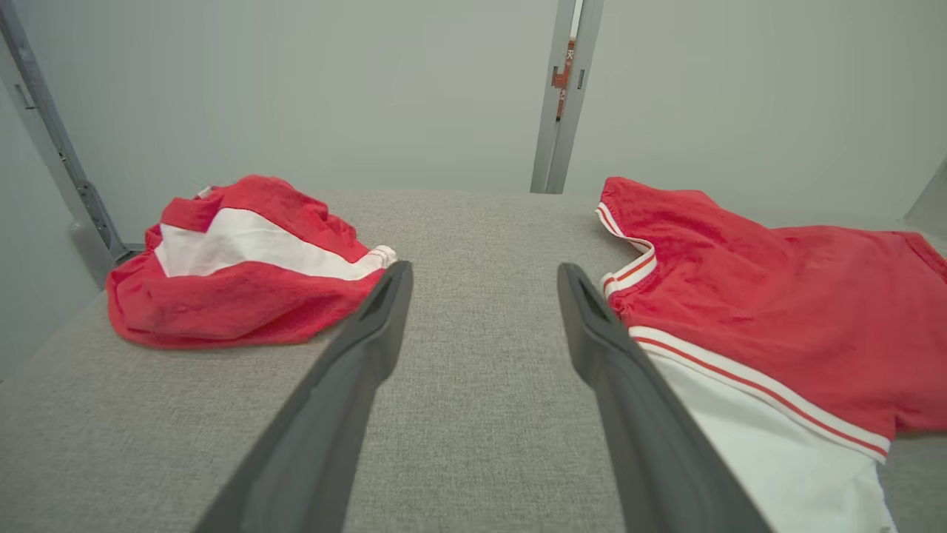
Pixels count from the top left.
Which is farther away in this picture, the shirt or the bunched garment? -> The shirt
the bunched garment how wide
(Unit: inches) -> 4.4 inches
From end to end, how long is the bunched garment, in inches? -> 9.2 inches
